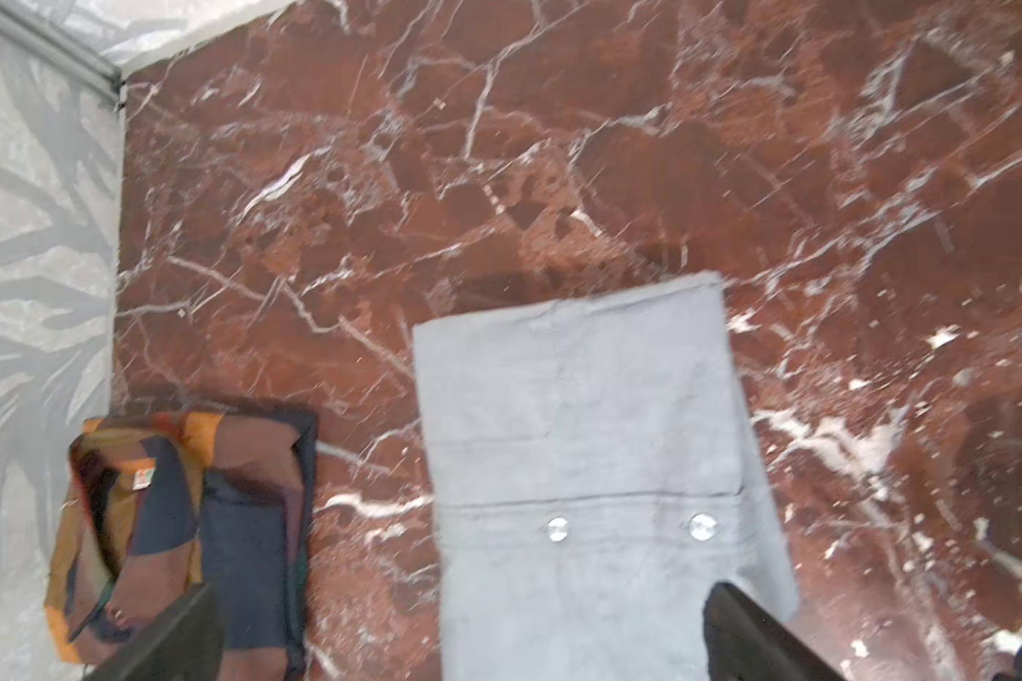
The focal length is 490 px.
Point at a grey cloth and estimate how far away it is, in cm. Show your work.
Pixel: (583, 400)
Endpoints: (437, 544), (776, 514)
Apparent size = sqrt((776 - 437)^2 + (544 - 514)^2) = 340 px
Physical size ≈ 21.3 cm
Distance = focal length * physical size / apparent size = 490 * 21.3 / 340 = 30.7 cm
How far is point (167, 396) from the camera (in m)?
0.491
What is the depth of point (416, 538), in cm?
38.0
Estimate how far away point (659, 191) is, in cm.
35.5
